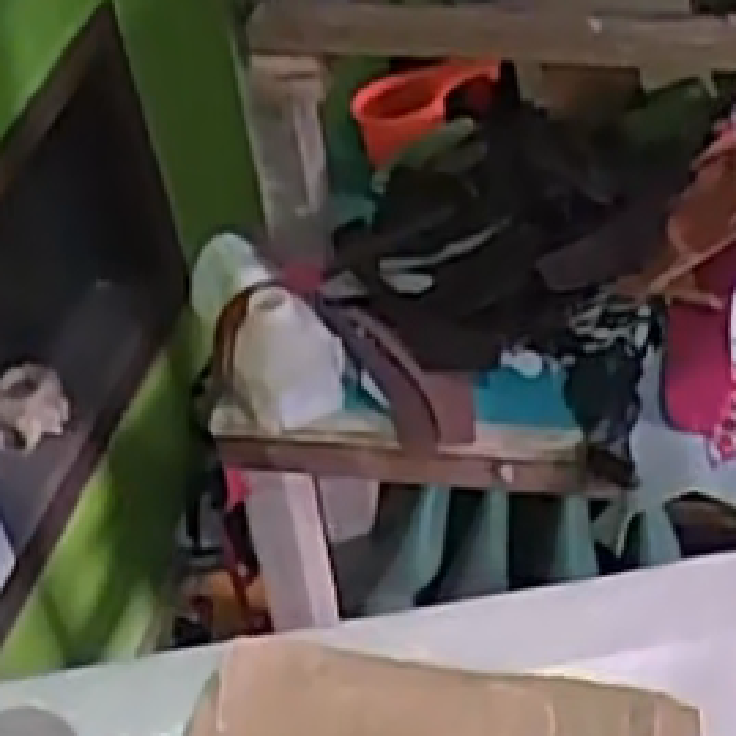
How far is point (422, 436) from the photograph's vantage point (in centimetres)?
118.4

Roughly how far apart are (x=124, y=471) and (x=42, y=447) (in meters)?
0.109

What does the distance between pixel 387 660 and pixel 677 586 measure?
0.525 ft

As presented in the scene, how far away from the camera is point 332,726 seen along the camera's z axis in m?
0.821

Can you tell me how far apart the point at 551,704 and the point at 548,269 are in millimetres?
430

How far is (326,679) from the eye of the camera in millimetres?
849

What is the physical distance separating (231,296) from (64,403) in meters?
0.581

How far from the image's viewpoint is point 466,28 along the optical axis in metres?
1.101

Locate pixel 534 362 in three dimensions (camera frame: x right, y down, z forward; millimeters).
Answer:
(117, -4, 1197)

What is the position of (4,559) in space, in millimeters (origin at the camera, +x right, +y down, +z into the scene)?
(-322, 171, 1549)

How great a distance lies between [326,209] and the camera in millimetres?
1333

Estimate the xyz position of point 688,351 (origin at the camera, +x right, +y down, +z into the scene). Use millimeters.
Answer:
(209, -11, 1112)

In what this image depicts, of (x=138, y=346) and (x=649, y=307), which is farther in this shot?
(x=138, y=346)

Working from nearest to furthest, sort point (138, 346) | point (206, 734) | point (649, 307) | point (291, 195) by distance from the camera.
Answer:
1. point (206, 734)
2. point (649, 307)
3. point (291, 195)
4. point (138, 346)

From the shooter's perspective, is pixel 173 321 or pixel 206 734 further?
pixel 173 321

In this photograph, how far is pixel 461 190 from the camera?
4.062 ft

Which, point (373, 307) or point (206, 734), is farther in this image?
point (373, 307)

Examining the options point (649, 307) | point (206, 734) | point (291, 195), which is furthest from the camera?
point (291, 195)

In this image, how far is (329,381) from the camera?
1201mm

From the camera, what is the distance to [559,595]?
35.62 inches

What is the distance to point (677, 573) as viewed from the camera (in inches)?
35.59

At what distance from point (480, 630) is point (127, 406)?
974 millimetres

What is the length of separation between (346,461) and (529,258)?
0.621 feet
